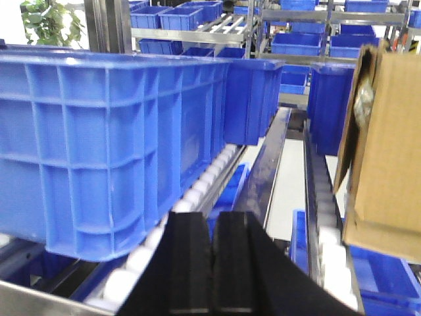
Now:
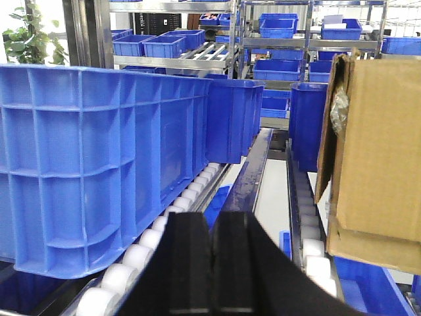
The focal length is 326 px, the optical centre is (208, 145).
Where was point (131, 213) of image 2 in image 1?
[153, 199]
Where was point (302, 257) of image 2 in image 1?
[318, 244]
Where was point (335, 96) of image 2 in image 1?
[359, 89]
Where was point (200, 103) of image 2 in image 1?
[219, 87]
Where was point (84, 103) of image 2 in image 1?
[111, 99]
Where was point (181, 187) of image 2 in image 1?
[199, 170]
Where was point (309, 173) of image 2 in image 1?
[327, 157]
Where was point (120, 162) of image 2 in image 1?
[143, 152]
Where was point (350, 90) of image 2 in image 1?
[375, 83]
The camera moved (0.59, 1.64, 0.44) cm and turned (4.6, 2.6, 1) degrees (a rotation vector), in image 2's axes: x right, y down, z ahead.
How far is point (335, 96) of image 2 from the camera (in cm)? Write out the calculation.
Same point in image 1: (359, 89)
Lens distortion: small
Without the rotation = (359, 89) rotated by (-4.6, -2.6, -1) degrees = (339, 114)
Shift in y = 114 - 96 = 18 px
Pixels from centre = 114 - 145 = -31 px
Depth = (focal length · move down - pixels from centre · move ahead) / shift = (326 · 1.64 - (-31) · 0.44) / 18 = (534.64 - (-13.64)) / 18 = 548.28 / 18 = 30.5 cm
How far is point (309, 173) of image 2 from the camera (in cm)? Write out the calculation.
Same point in image 1: (327, 157)
Lens distortion: small
Without the rotation = (327, 157) rotated by (-4.6, -2.6, -1) degrees = (312, 181)
Shift in y = 181 - 173 = 8 px, too small to triangulate
Depth by eye ≈ 63.4 cm
